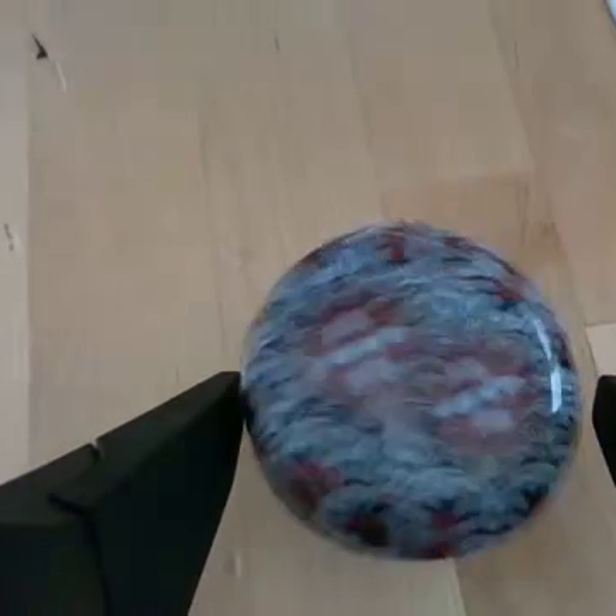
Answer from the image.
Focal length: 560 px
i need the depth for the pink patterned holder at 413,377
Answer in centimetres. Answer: approximately 9.4 cm
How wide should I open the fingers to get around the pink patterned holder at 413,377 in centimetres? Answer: approximately 5.8 cm
